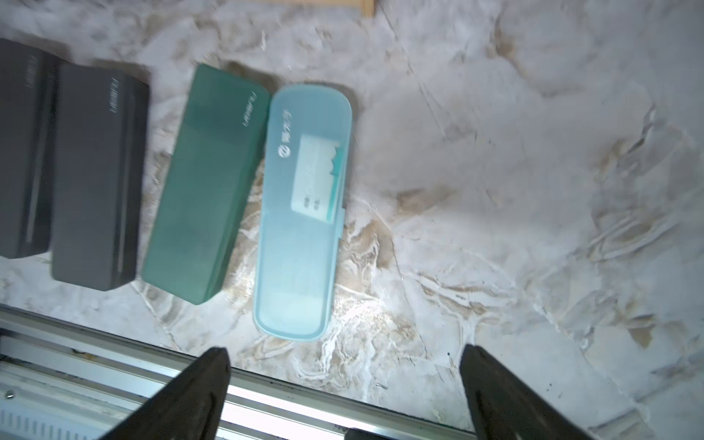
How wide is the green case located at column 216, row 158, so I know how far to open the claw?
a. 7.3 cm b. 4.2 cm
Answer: a.
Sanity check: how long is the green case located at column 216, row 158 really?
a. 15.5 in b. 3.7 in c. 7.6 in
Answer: c.
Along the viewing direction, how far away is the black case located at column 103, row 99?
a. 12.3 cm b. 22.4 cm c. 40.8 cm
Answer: b.
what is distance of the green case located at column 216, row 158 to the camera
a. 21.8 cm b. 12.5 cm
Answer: a.
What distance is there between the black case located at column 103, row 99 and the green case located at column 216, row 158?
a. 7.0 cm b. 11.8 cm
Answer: b.
